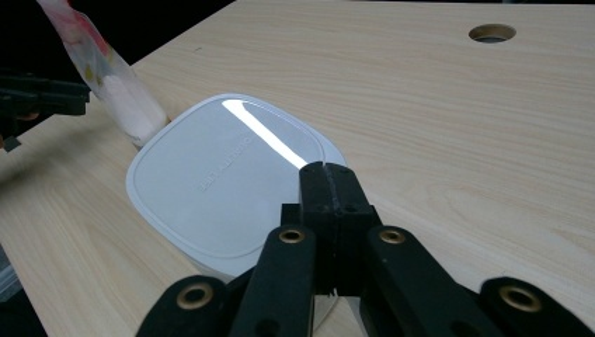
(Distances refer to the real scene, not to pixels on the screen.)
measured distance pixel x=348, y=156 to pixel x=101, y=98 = 22cm
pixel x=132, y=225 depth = 29cm
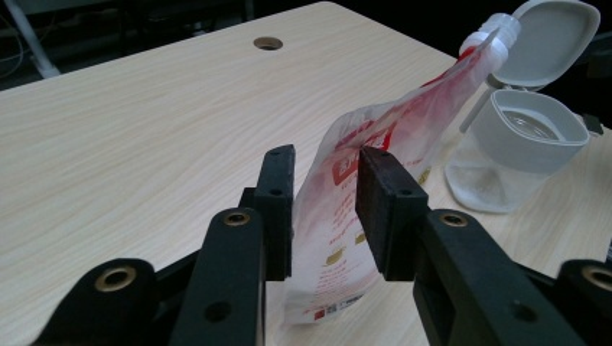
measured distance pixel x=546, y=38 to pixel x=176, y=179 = 36cm
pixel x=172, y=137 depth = 35cm
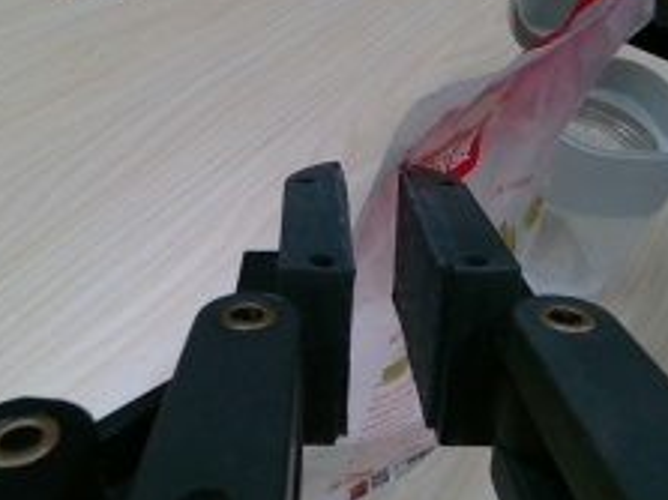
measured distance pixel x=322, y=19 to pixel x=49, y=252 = 29cm
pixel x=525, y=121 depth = 14cm
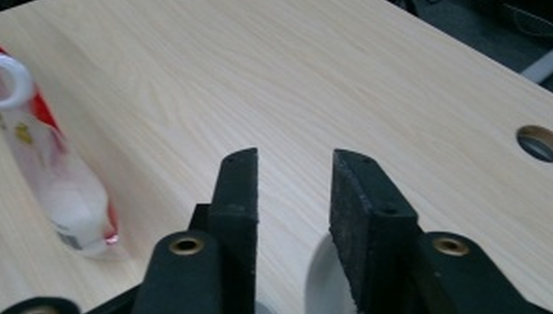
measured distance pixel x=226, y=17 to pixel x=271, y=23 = 6cm
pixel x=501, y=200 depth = 37cm
